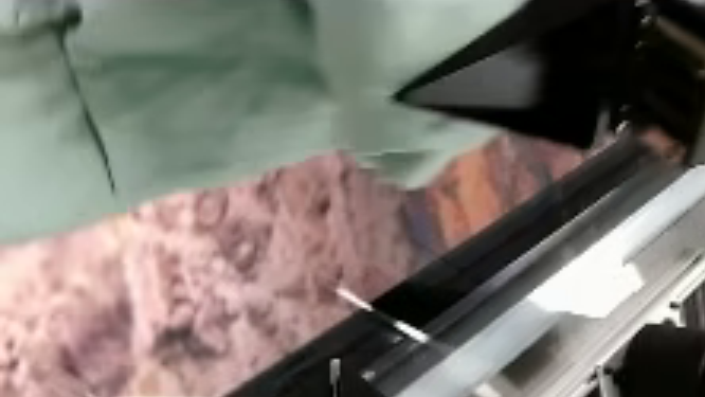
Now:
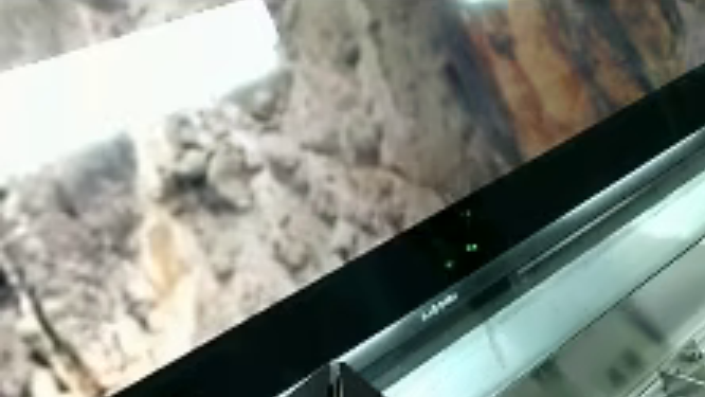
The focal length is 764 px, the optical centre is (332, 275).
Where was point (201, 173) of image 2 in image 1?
[189, 324]
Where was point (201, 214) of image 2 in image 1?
[185, 362]
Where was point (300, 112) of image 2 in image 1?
[275, 261]
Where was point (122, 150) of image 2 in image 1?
[121, 310]
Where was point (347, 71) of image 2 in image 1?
[318, 219]
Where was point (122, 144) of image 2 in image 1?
[122, 305]
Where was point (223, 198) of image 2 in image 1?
[205, 345]
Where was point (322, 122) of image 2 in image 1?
[293, 268]
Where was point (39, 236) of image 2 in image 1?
out of view
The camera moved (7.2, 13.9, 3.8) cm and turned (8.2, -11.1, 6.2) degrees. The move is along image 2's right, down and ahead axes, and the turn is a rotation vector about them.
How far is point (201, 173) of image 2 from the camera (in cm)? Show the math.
In image 1: (189, 324)
Lens distortion: small
Corrected for the turn = (189, 324) rotated by (-8.2, 11.1, -6.2) degrees = (349, 441)
Disparity in y = 441 - 173 = 268 px
Pixels from centre = 441 - 275 = 166 px
Depth = (focal length * move down - pixels from centre * move ahead) / disparity = (764 * 13.9 - 166 * 3.8) / 268 = (10619.6 - 630.8) / 268 = 9988.8 / 268 = 37.3 cm
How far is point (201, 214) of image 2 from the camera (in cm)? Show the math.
In image 1: (185, 362)
Lens distortion: small
Corrected for the turn = (185, 362) rotated by (-8.2, 11.1, -6.2) degrees = (349, 481)
Disparity in y = 481 - 214 = 267 px
Pixels from centre = 481 - 275 = 206 px
Depth = (focal length * move down - pixels from centre * move ahead) / disparity = (764 * 13.9 - 206 * 3.8) / 267 = (10619.6 - 782.8) / 267 = 9836.8 / 267 = 36.8 cm
